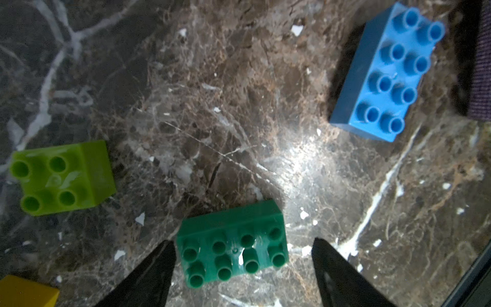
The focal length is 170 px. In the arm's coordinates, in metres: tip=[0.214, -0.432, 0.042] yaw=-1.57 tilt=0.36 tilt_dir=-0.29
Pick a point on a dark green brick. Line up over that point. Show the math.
Dark green brick: at (232, 248)
Going straight down, the gripper lands at: (240, 240)
Error right in the picture ≈ -0.005 m
Error up in the picture ≈ -0.005 m
Picture right, in the arm's axes = (cos(yaw), sin(yaw)) = (cos(-1.57), sin(-1.57)) = (0.001, -1.000)
Picture up, in the arm's axes = (-sin(yaw), cos(yaw)) = (1.000, 0.001)
Move = error right × picture right + error up × picture up = -0.005 × (0.001, -1.000) + (-0.005) × (1.000, 0.001) = (-0.005, 0.005) m
New position = tip + move = (0.214, -0.432) + (-0.005, 0.005) = (0.209, -0.427) m
Distance to move = √((-0.005)² + 0.005²) = 0.007 m
Lined up already (within 0.02 m)? 0.007 < 0.02, so yes
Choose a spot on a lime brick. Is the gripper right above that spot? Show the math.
Lime brick: at (62, 177)
Going straight down, the gripper lands at: (240, 240)
Error right in the picture ≈ -0.089 m
Error up in the picture ≈ 0.038 m
Picture right, in the arm's axes = (cos(yaw), sin(yaw)) = (cos(-1.57), sin(-1.57)) = (0.001, -1.000)
Picture up, in the arm's axes = (-sin(yaw), cos(yaw)) = (1.000, 0.001)
Move = error right × picture right + error up × picture up = -0.089 × (0.001, -1.000) + 0.038 × (1.000, 0.001) = (0.038, 0.089) m
New position = tip + move = (0.214, -0.432) + (0.038, 0.089) = (0.252, -0.343) m
Distance to move = √(0.038² + 0.089²) = 0.097 m
Lined up (within 0.02 m)? 0.097 ≥ 0.02, so no
